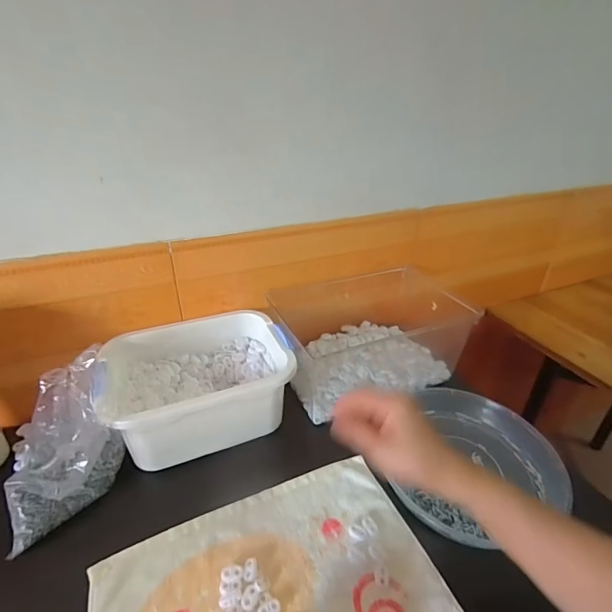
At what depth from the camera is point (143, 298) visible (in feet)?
1.864

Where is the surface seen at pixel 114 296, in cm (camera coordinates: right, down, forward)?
(-28.0, -1.4, 54.7)

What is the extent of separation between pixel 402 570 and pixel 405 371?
0.298 metres

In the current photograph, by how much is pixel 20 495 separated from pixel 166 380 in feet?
0.670

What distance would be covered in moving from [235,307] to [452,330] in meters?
0.373

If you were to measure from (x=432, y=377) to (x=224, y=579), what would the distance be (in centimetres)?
42.7

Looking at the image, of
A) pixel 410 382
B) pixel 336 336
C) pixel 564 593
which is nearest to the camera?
pixel 564 593

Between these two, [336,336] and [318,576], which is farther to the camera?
[336,336]

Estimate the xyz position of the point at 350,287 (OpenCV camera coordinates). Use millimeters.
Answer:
(87, -35, 732)

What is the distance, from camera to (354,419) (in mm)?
366

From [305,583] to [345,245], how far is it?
505mm

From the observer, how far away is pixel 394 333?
0.756m

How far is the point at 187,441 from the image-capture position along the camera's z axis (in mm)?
487

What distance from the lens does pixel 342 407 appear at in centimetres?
37.6

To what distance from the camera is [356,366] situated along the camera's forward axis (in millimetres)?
657

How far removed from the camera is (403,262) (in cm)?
75.9

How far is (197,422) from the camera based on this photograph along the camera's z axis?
0.479 m

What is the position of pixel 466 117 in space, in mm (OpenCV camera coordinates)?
(353, -416, 826)

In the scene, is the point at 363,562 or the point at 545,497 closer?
the point at 363,562

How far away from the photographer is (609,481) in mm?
1440

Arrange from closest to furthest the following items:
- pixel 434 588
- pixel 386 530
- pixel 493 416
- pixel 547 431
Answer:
1. pixel 434 588
2. pixel 386 530
3. pixel 493 416
4. pixel 547 431

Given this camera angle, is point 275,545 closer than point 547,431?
Yes

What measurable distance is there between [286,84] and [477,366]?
1.064 m
